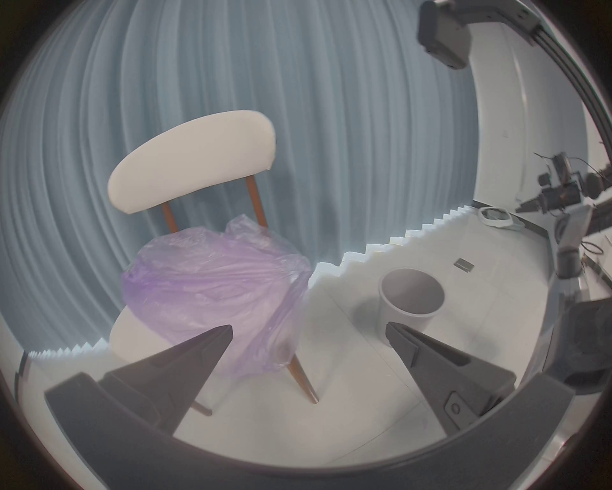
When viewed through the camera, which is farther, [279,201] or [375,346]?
[279,201]

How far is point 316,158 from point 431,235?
1.115 m

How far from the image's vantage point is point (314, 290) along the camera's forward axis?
0.861 meters

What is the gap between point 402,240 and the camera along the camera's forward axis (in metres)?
1.158

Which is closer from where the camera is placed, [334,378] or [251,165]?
[251,165]

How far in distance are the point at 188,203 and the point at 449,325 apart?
116.2cm

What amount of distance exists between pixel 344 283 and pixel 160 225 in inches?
35.11

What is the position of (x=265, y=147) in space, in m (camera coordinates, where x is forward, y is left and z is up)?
(0.340, 0.091, 0.225)

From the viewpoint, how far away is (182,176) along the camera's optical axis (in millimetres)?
333

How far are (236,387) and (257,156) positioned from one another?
2.431 ft

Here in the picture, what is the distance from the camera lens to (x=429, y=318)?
37.9 centimetres

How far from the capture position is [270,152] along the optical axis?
35.0 centimetres

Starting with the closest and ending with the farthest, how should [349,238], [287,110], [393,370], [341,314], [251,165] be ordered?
[251,165] → [393,370] → [287,110] → [341,314] → [349,238]

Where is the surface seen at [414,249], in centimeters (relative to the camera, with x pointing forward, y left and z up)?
(103.5, -76.5, -3.1)

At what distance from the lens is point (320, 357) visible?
54.2 cm

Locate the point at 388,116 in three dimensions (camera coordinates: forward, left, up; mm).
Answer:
(705, -455, 706)

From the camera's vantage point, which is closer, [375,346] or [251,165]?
[251,165]

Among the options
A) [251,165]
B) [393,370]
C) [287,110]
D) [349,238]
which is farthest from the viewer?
[349,238]

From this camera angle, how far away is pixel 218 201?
61.3cm

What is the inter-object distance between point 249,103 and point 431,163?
4.147 ft

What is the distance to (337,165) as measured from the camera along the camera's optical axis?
689mm

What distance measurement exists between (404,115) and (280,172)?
85.8 cm

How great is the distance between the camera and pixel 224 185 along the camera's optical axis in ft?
2.032
